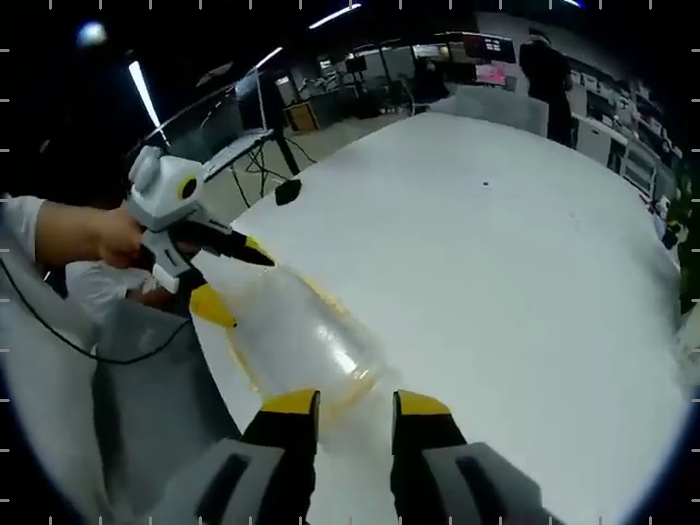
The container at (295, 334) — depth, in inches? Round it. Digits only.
11
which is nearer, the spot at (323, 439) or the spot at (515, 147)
spot at (323, 439)
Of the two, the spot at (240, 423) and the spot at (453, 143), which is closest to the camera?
spot at (240, 423)
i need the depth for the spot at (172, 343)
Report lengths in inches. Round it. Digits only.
12
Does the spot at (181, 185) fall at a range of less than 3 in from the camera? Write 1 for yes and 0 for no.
0
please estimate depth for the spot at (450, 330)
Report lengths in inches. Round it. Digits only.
9
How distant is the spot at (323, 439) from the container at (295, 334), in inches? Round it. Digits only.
5
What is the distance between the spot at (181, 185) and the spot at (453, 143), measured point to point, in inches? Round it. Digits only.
27
